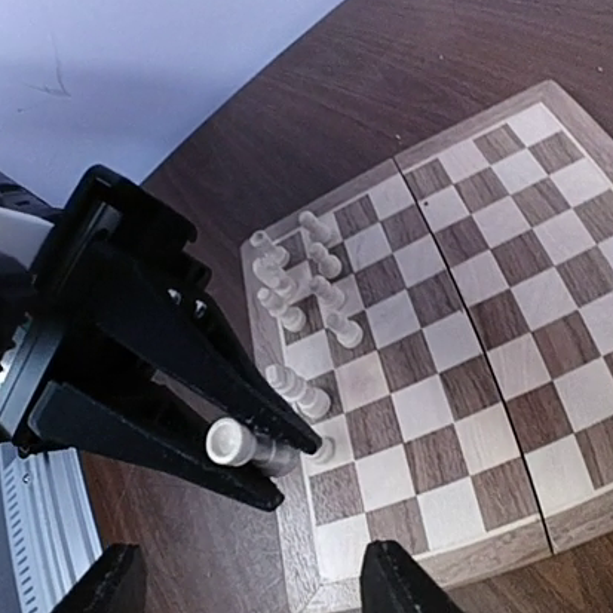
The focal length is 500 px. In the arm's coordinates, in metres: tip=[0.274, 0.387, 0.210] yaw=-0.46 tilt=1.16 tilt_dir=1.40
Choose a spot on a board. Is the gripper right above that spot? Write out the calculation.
Board: pixel (523, 408)
Where the gripper would land: (456, 590)
Error right in the image ~ 0.056 m
Error up in the image ~ 0.080 m
Image right, in the arm's axes = (cos(yaw), sin(yaw)) = (cos(-0.46), sin(-0.46)) = (0.896, -0.444)
Image up, in the arm's axes = (-sin(yaw), cos(yaw)) = (0.444, 0.896)
Move = error right * image right + error up * image up = 0.056 * (0.896, -0.444) + 0.080 * (0.444, 0.896) = (0.086, 0.047) m
Target = tip + move = (0.274, 0.387) + (0.086, 0.047) = (0.360, 0.434) m
Length of the move = sqrt(0.086**2 + 0.047**2) = 0.098 m
Lined up (within 0.02 m)? 0.098 >= 0.02, so no
